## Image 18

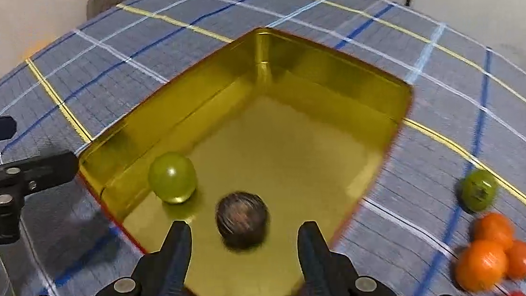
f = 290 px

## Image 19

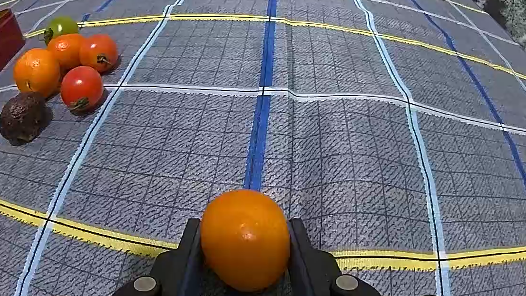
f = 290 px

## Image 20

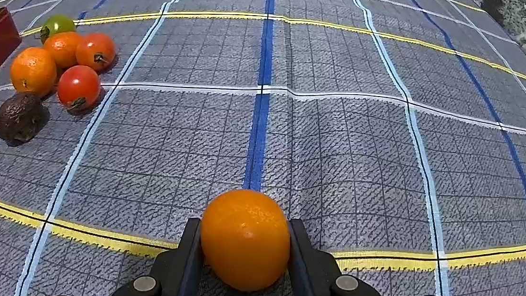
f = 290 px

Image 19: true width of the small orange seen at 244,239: 3.2 cm
